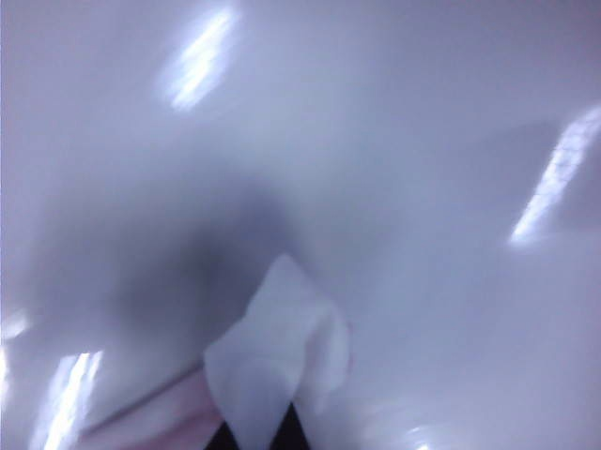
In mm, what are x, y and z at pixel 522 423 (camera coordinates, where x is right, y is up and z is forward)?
(64, -59, 126)

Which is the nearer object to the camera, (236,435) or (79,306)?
(236,435)

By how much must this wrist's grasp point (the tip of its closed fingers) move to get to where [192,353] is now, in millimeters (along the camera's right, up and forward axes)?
(-20, 4, 12)

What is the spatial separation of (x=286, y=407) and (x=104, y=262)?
5.4 cm

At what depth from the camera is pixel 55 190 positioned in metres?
0.098

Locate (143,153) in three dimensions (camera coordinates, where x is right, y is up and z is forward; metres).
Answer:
(-0.038, 0.016, 0.100)

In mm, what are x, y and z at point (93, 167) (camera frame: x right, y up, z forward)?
(-49, 13, 99)

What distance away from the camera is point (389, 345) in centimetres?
11.6

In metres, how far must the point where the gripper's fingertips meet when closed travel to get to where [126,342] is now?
0.038

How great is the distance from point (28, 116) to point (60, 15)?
0.023 m

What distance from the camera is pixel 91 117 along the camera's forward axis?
0.097 metres

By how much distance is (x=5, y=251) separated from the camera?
0.098m

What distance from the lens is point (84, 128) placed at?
0.097 metres

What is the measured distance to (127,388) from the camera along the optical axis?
109mm

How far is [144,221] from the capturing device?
102 millimetres

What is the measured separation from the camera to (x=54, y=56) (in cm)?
9.3

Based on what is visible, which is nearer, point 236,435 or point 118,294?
point 236,435

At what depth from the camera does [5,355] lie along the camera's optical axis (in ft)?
0.339

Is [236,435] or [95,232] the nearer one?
[236,435]

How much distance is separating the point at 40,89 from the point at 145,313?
0.184 feet

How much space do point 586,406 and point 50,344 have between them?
150 millimetres

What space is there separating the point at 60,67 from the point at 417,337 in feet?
0.358

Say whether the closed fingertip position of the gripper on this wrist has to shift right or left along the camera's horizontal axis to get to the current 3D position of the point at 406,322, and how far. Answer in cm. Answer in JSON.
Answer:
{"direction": "right", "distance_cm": 3.6}
